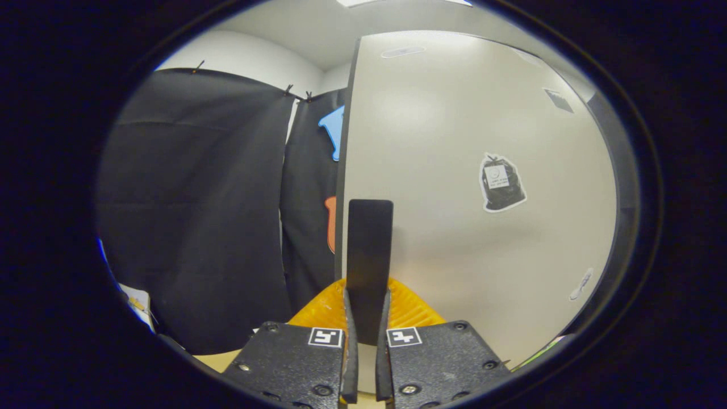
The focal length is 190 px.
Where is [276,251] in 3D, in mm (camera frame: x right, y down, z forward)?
(-267, 149, 494)

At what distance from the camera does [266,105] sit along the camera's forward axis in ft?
1.363

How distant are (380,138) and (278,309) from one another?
0.626m

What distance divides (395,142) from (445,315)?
18.6 centimetres

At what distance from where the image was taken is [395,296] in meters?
0.103

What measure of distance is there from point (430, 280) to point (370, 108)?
19.8 cm

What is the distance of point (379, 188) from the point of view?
15.8 cm

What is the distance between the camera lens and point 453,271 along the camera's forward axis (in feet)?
0.419

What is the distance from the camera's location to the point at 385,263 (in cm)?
11.6

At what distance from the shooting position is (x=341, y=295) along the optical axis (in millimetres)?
110

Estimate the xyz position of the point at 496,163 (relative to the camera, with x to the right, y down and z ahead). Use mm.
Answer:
(107, -42, 116)

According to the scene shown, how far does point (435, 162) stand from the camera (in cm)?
13.9

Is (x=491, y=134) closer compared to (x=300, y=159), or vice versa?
(x=491, y=134)

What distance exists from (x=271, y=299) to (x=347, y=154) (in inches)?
22.03

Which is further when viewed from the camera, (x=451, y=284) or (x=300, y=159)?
(x=300, y=159)

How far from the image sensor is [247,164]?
41.8 centimetres

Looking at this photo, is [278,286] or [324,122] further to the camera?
[324,122]
